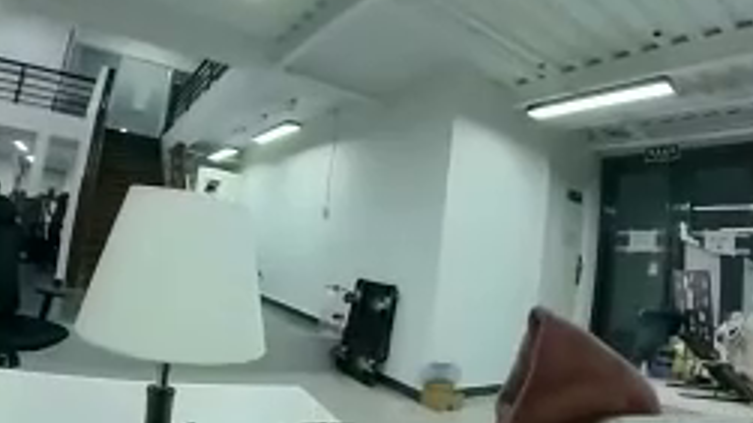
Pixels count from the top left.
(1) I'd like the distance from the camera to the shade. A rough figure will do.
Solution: 44cm.
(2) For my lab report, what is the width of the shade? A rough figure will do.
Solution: 17cm.
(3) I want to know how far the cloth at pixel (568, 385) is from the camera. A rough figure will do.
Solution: 20cm.
